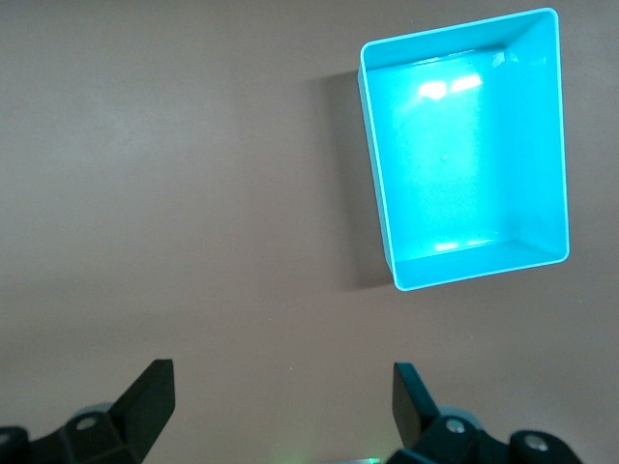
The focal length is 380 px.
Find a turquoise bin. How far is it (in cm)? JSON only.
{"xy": [462, 106], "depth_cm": 56.5}
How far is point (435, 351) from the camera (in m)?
0.644
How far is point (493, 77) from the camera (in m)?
0.558
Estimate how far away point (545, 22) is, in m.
0.462
